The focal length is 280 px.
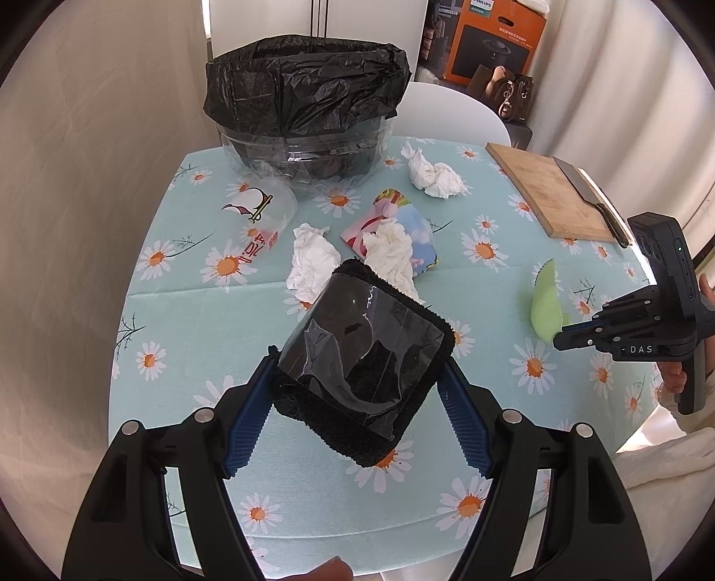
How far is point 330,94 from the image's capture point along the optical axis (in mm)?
196

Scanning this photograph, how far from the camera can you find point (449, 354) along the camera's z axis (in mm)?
104

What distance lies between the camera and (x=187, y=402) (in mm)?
198

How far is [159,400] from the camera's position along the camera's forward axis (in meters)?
0.194

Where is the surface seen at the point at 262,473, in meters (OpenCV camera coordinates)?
(-0.076, 0.147, 0.177)

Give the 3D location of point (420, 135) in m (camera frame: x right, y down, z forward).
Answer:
(0.150, -0.363, 0.560)

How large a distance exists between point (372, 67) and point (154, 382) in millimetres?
355

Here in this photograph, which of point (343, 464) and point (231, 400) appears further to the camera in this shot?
point (343, 464)

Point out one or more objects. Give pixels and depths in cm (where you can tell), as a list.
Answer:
- colourful wrapper [422, 237]: 27.0 cm
- bin [306, 130]: 22.0 cm
- clear plastic cup [259, 210]
- black fuzzy pack [364, 358]: 10.0 cm

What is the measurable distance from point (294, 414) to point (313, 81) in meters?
0.242

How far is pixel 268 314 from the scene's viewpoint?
0.826 ft

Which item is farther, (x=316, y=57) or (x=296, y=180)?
(x=296, y=180)

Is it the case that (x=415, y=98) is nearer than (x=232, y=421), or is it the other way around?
(x=232, y=421)

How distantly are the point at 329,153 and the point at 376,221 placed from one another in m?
0.091

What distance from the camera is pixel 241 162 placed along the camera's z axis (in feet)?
0.977

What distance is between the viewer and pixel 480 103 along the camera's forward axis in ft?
1.643

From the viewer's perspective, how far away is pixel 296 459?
18.7cm

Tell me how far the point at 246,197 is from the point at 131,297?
0.610 ft
